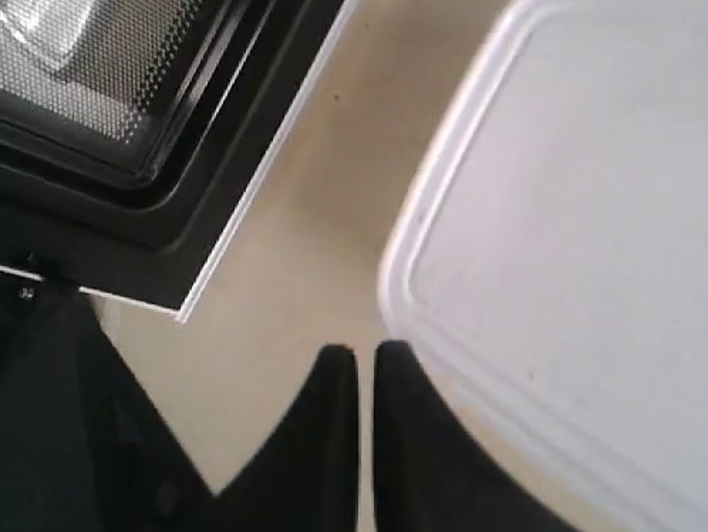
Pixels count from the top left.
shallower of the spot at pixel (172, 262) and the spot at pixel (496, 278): The spot at pixel (496, 278)
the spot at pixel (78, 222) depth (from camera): 32.3 cm
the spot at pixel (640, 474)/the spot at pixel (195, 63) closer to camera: The spot at pixel (640, 474)
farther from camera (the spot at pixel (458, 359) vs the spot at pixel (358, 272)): The spot at pixel (358, 272)
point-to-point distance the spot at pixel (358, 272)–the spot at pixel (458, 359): 7.1 cm
